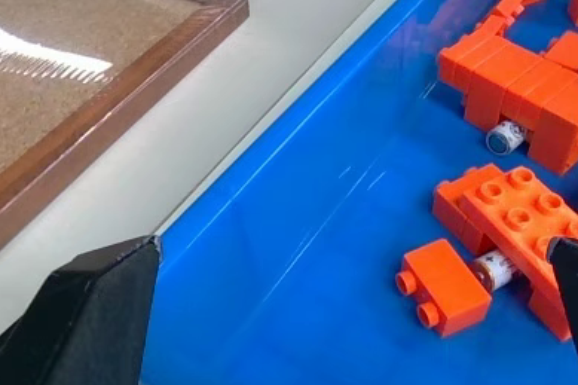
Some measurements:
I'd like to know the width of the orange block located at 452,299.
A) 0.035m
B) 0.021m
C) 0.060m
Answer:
B)
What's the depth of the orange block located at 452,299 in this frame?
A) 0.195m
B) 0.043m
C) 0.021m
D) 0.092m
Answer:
A)
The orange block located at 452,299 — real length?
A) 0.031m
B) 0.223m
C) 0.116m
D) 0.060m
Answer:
A)
